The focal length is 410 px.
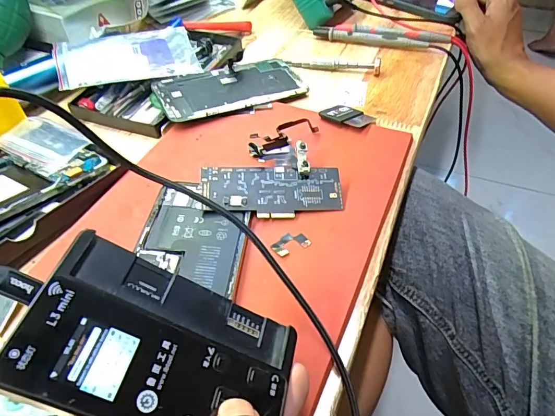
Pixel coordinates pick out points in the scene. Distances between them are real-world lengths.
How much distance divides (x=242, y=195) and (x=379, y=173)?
0.112 metres

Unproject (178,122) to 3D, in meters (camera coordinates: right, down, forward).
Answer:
(-0.086, -0.074, 0.354)

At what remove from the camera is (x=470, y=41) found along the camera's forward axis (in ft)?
1.601

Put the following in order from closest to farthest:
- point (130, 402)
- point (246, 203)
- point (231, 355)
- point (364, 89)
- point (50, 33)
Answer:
point (130, 402) → point (231, 355) → point (246, 203) → point (364, 89) → point (50, 33)

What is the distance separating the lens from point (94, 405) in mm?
139

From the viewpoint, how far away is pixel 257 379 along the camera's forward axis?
6.83 inches

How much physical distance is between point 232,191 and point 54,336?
0.525 feet

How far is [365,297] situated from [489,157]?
5.314 feet

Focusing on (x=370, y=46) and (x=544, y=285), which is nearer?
(x=544, y=285)

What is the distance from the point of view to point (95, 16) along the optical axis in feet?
1.595

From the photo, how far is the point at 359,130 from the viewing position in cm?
34.7

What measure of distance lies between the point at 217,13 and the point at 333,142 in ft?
1.005

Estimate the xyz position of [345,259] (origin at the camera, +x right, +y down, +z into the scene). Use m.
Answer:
(0.043, 0.033, 0.260)

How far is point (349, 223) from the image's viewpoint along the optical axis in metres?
0.281

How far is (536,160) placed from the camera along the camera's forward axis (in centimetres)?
165.2

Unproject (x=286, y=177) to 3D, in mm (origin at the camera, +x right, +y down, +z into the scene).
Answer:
(6, -22, 294)

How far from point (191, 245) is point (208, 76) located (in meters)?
0.205

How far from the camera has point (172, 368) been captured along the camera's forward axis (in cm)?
15.9

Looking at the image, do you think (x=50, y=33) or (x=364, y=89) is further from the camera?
(x=50, y=33)

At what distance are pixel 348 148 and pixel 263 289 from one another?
0.491 feet

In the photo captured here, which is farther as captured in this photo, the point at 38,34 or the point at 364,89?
the point at 38,34

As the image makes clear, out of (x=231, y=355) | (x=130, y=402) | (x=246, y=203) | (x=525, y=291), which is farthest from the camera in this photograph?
(x=525, y=291)

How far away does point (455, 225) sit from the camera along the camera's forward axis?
1.181 ft
